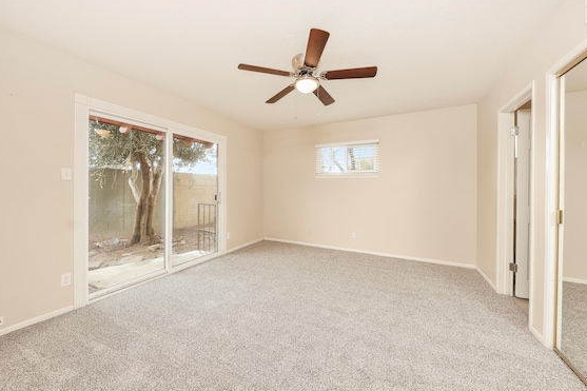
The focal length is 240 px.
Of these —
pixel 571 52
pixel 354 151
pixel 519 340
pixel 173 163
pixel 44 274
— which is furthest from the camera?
pixel 354 151

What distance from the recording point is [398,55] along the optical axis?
2.18 m

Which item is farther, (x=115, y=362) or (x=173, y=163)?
(x=173, y=163)

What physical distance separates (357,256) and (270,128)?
120 inches

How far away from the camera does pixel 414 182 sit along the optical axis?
3.86m

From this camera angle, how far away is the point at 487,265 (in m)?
3.03

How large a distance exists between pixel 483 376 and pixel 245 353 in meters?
1.55

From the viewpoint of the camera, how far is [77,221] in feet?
7.70

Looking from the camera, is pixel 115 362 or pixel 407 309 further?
pixel 407 309

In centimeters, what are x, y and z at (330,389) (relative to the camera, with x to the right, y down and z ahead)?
(22, 114, 144)

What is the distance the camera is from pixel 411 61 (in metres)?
2.29

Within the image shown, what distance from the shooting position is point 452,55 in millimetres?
2172

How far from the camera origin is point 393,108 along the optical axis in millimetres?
3639

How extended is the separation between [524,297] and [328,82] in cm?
321

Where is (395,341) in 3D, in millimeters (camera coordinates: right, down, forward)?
(794, 1127, 1868)

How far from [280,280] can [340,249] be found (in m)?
1.81

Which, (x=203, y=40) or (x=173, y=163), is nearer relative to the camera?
(x=203, y=40)

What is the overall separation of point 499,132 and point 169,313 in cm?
394

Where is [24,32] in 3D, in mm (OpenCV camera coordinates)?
(-2215, -1355, 1946)

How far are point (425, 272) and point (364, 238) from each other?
3.80 ft

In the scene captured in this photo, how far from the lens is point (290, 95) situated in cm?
319

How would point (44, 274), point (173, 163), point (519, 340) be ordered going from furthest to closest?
point (173, 163)
point (44, 274)
point (519, 340)

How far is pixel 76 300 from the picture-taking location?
237cm
